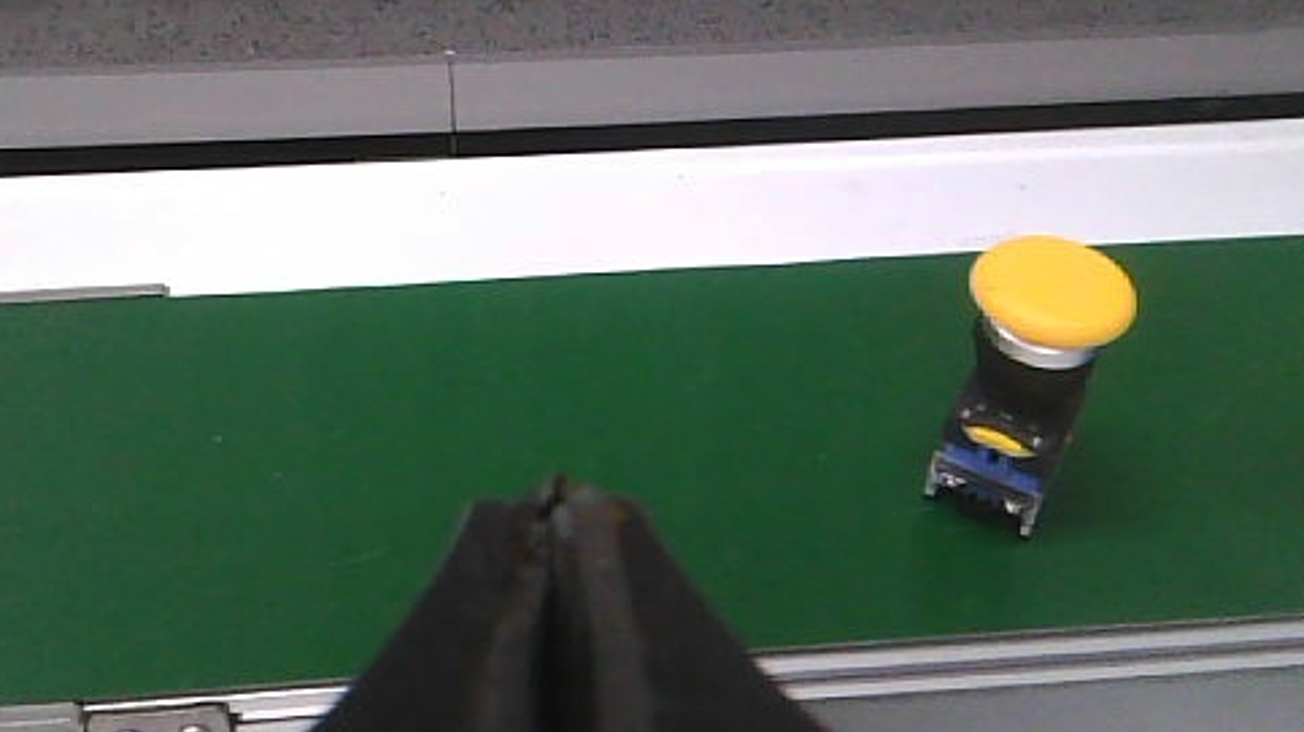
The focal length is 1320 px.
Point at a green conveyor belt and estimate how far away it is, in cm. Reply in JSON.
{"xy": [128, 498], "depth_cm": 36.9}
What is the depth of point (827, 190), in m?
0.59
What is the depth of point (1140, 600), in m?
0.34
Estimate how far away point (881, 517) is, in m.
0.36
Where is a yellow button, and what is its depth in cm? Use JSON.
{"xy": [1051, 290], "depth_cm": 33.1}
